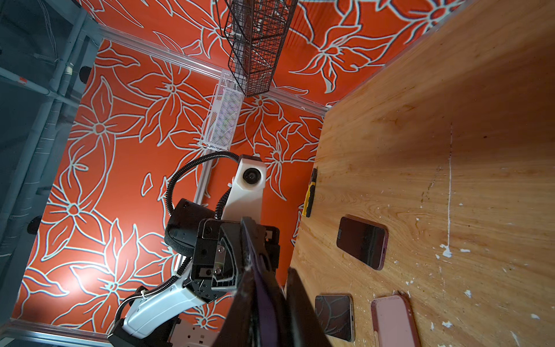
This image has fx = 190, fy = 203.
Panning which way, right or left, would be a mistake if you want the phone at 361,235 centred in the shot?
Answer:
left
For someone facing the lens head-on, which arm, right or left, could reach the phone without crossing their body?
Answer:
left
If the pink case at 396,333 must end up exactly halfway across the photo, which way does it travel, right or left?
Answer:
left
